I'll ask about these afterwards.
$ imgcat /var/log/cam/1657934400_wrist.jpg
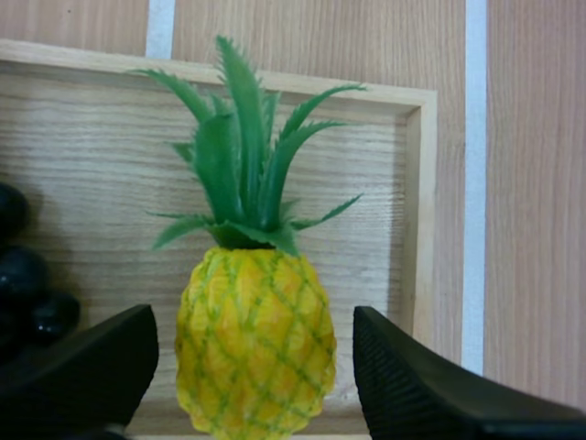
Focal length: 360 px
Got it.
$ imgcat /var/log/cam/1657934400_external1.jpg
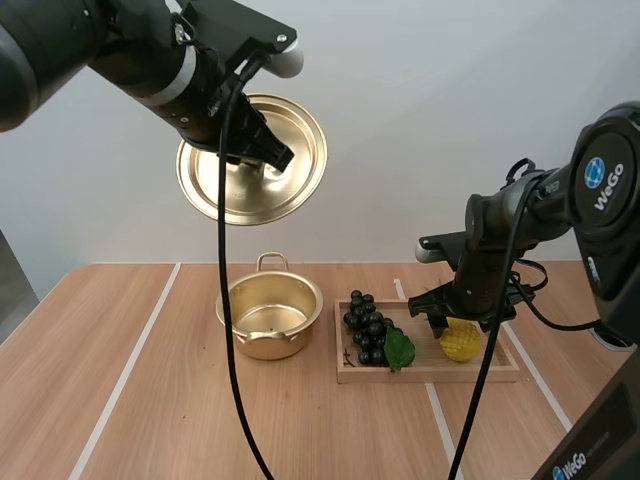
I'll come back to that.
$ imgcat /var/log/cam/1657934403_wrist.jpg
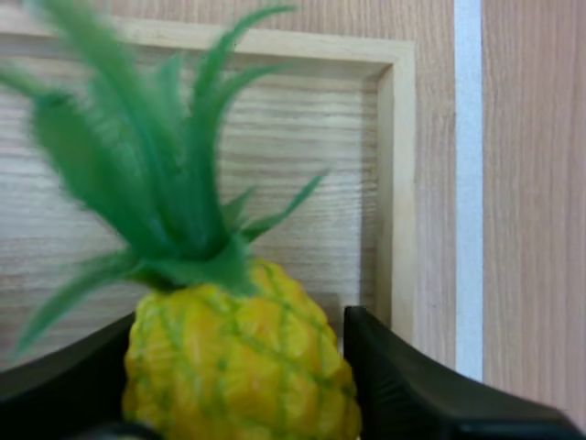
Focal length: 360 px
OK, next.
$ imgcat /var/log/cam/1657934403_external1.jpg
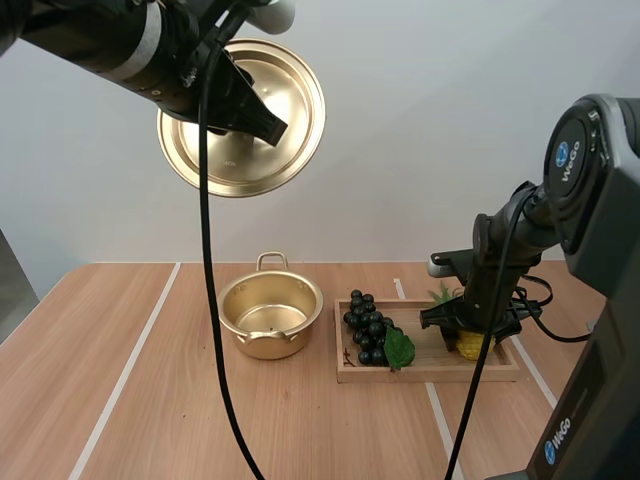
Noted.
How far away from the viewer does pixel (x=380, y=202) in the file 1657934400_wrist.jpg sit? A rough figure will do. 7 in, roughly.
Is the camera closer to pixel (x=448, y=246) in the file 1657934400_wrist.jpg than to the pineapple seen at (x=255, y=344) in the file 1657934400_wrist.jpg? nope
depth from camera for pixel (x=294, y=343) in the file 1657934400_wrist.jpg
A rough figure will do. Looks like 4 in.
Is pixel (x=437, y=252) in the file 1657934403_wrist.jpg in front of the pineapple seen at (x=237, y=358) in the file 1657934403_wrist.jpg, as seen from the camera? nope
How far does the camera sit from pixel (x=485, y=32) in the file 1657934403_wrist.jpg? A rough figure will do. Around 6 in.
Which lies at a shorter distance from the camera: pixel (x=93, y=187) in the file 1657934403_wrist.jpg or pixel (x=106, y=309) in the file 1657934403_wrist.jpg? Pixel (x=93, y=187) in the file 1657934403_wrist.jpg.
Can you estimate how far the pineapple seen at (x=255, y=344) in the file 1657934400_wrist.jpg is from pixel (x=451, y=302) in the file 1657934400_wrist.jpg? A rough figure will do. Close to 5 in.
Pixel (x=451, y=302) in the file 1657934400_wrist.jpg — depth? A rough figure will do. Pixel (x=451, y=302) in the file 1657934400_wrist.jpg sits about 7 in away.
